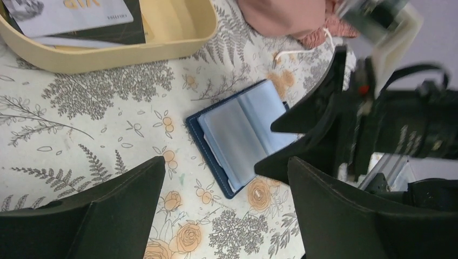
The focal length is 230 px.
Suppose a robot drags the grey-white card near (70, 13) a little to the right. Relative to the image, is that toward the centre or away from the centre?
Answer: toward the centre
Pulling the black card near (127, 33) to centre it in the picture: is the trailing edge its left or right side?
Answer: left
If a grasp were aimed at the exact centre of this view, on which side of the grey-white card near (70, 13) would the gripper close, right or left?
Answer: right
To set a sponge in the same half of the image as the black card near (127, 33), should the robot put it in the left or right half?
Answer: left
